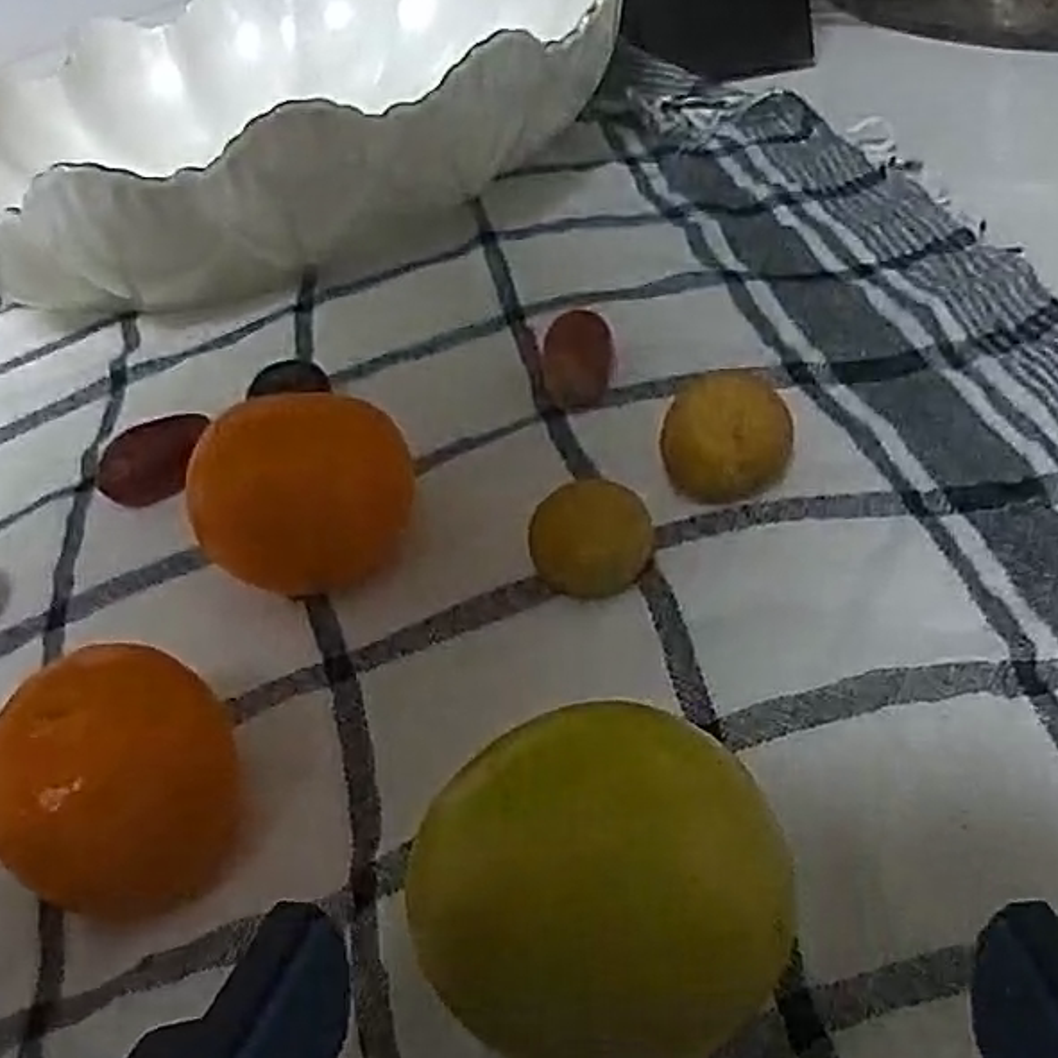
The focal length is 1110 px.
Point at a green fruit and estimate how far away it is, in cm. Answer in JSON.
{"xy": [600, 874], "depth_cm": 11.8}
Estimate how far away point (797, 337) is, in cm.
27.1
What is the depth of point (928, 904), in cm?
15.6
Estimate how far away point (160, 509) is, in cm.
24.6
